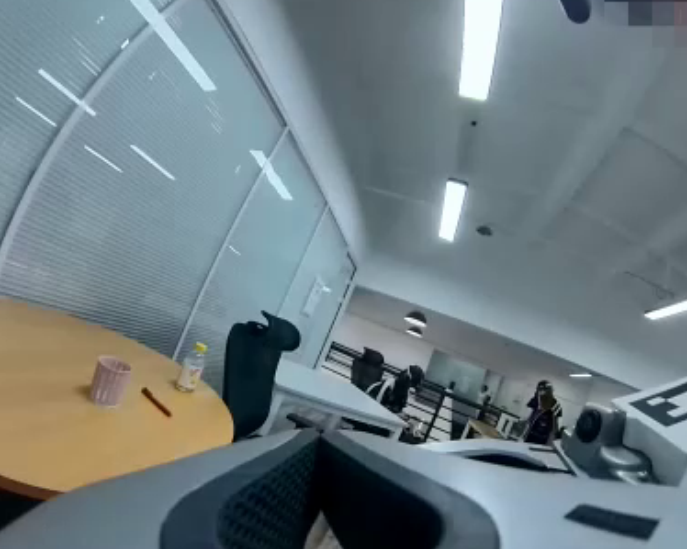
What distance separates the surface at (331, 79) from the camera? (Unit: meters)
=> 2.16 m
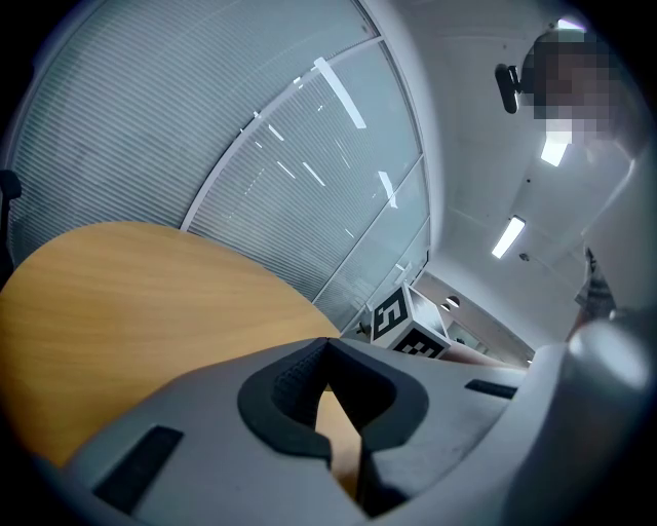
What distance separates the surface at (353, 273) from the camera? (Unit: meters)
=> 1.55 m
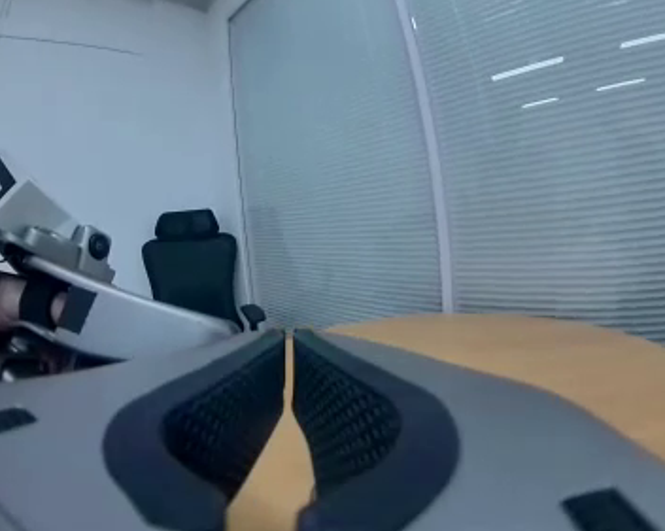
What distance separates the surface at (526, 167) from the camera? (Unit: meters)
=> 0.70 m
